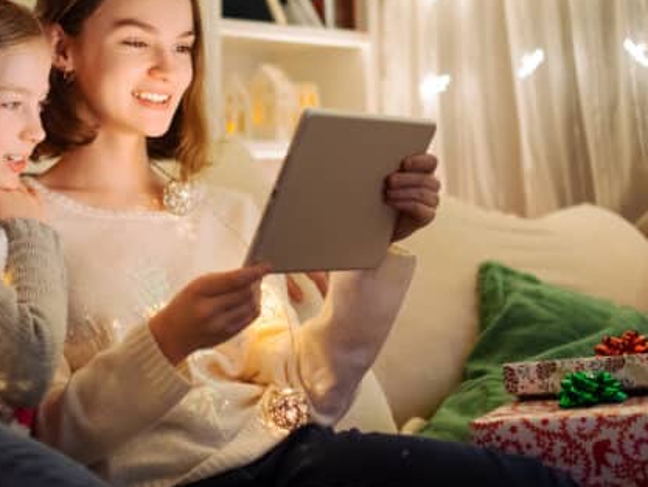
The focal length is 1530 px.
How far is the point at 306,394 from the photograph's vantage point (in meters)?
1.85

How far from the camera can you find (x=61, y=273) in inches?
65.4

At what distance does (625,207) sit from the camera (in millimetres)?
3119

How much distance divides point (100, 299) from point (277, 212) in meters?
0.33

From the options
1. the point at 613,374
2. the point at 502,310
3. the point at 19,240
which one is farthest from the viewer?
the point at 502,310

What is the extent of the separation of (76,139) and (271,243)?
18.6 inches

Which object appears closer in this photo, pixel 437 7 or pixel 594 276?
pixel 594 276

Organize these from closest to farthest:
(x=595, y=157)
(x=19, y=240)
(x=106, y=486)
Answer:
1. (x=106, y=486)
2. (x=19, y=240)
3. (x=595, y=157)

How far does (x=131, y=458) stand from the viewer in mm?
1645

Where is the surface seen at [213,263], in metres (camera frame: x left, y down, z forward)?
(0.14, 0.03, 1.96)

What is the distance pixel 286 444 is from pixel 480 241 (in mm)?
938

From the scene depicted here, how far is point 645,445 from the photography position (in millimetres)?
1851

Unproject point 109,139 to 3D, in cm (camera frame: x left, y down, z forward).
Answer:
(28, -14, 196)

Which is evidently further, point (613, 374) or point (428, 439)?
point (613, 374)

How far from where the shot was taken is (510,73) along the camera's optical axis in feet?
10.9

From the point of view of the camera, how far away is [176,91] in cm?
195

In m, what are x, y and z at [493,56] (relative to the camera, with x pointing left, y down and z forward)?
(-0.36, -0.40, 3.33)

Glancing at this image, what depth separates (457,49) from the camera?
11.1 ft

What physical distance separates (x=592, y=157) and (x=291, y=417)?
5.13ft

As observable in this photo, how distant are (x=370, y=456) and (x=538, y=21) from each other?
1.77 m

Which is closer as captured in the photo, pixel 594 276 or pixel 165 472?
pixel 165 472

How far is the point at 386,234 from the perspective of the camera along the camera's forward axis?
1.79m

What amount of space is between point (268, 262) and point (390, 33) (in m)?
2.03
